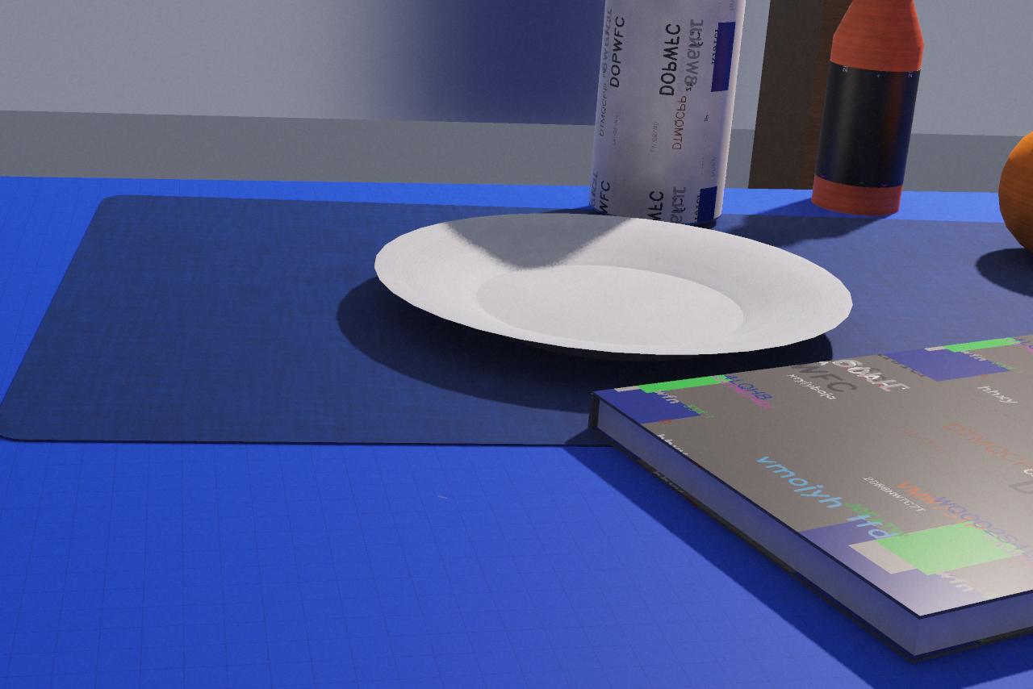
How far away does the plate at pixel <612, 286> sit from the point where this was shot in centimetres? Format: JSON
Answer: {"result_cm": 62.6}
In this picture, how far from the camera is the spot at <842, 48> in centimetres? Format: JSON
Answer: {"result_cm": 77.7}
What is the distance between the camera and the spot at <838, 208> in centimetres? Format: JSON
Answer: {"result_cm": 79.6}
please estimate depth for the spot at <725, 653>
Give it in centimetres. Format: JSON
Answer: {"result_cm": 36.2}
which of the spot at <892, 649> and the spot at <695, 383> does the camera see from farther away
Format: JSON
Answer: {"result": "spot at <695, 383>"}
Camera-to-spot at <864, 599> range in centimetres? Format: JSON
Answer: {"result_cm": 37.8}
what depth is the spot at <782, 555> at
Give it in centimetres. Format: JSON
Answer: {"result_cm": 40.6}
